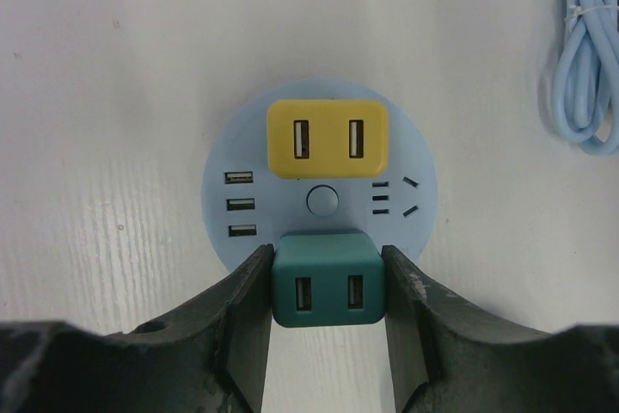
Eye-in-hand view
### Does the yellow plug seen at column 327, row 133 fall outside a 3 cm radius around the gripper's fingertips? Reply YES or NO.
YES.

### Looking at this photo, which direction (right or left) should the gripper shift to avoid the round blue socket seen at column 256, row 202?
Right.

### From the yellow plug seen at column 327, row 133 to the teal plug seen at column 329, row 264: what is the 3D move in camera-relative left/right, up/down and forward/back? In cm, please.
0.1 cm right, 4.6 cm down, 1.3 cm back.

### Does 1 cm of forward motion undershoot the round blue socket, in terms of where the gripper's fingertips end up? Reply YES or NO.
YES.

